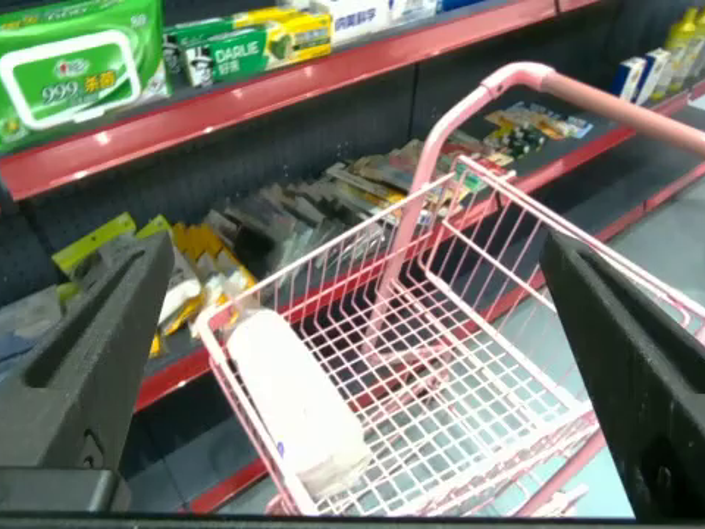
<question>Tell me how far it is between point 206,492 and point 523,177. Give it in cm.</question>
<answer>99.7 cm</answer>
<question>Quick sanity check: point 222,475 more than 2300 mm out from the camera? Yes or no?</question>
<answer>no</answer>
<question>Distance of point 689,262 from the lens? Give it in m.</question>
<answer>1.747 m</answer>
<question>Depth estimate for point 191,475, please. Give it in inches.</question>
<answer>40.1 in</answer>
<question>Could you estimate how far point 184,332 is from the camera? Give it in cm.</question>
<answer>80.9 cm</answer>
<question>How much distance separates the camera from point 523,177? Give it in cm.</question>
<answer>114.9 cm</answer>
